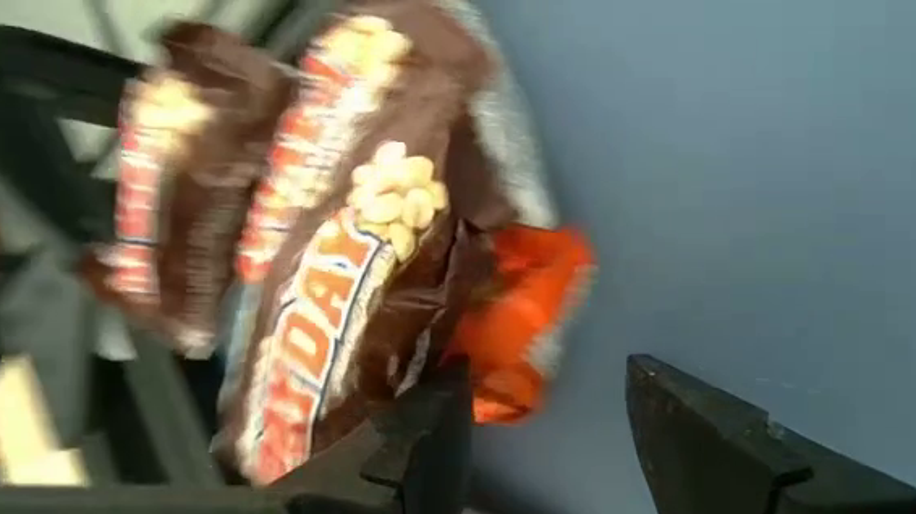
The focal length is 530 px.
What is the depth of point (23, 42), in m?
0.17
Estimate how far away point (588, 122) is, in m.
0.11
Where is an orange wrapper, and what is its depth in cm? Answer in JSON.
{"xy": [508, 330], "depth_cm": 10.2}
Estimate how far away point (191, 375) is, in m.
0.15
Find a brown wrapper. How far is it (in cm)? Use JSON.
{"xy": [203, 105], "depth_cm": 11.0}
